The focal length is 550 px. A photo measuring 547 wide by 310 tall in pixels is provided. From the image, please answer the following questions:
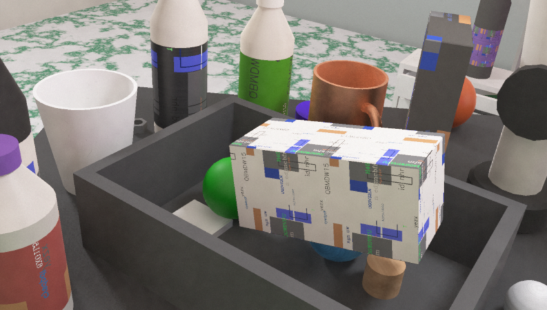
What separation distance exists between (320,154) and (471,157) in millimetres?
348

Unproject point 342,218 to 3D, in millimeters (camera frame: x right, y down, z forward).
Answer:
(47, 44, 375)

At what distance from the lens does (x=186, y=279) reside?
1.291 feet

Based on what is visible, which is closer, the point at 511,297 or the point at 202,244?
the point at 202,244

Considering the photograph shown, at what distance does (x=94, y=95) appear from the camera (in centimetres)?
54.9

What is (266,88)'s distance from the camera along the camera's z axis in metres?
0.62

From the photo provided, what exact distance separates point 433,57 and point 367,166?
142mm

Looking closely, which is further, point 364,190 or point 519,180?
point 519,180

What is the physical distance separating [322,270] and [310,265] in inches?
0.45

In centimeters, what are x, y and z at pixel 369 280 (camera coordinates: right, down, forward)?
(7.6, 9.9, 43.3)

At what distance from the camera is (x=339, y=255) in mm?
444

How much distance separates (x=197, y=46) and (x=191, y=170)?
137 millimetres

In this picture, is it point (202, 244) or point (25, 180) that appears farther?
point (202, 244)

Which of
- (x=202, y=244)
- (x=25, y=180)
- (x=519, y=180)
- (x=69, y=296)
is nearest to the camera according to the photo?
(x=25, y=180)

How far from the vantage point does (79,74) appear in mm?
537

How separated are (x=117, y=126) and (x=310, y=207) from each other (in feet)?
0.69

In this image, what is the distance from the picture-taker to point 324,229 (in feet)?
1.27

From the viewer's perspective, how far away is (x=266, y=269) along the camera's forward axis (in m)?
0.35

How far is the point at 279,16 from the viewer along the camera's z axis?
23.55 inches

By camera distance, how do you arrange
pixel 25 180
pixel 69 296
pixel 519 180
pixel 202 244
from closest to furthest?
pixel 25 180 → pixel 202 244 → pixel 69 296 → pixel 519 180

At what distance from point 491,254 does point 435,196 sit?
0.06 m

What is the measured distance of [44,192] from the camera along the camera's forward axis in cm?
35.1

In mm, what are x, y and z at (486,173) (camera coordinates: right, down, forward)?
(215, 19, 551)
